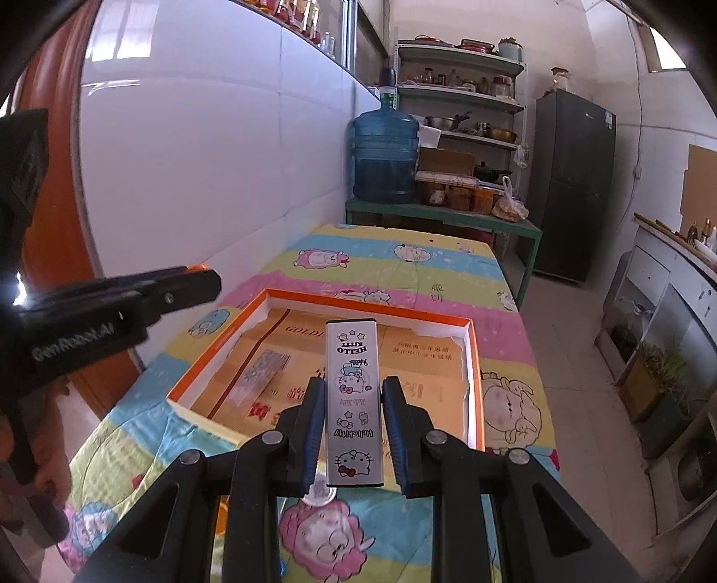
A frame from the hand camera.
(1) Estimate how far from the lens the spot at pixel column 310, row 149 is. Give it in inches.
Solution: 26.2 inches
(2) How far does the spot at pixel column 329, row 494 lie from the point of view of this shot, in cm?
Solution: 18.5 centimetres
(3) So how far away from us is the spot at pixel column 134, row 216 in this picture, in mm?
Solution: 242 millimetres
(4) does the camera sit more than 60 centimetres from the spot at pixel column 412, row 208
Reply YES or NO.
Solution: YES
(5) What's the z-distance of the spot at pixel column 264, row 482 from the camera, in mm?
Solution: 60 millimetres
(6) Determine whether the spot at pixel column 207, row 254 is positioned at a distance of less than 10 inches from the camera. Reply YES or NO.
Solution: NO
